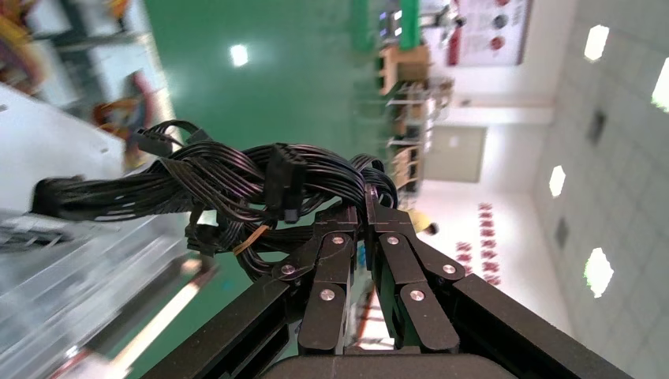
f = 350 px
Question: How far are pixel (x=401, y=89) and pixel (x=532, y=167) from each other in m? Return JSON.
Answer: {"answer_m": 3.47}

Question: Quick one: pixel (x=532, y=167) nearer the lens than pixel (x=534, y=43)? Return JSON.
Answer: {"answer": false}

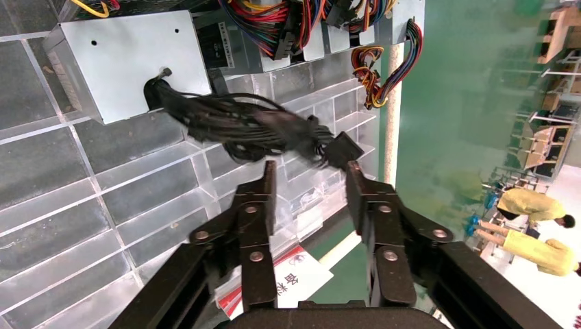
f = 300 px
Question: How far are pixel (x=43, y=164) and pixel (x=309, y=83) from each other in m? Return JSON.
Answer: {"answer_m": 0.38}

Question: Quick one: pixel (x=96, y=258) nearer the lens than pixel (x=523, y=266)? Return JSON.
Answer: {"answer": true}

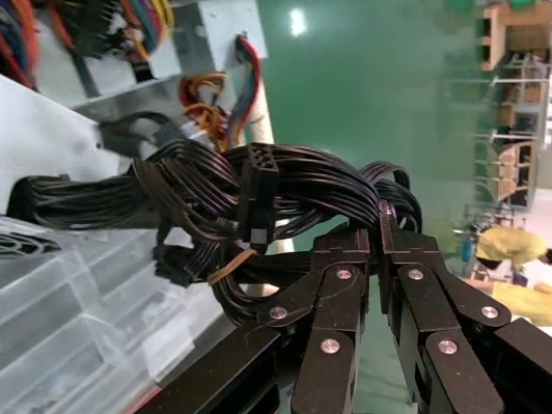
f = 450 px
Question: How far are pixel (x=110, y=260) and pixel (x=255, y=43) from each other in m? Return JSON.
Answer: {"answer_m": 0.29}

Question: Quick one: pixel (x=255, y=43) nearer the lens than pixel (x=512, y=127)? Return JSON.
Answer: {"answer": true}

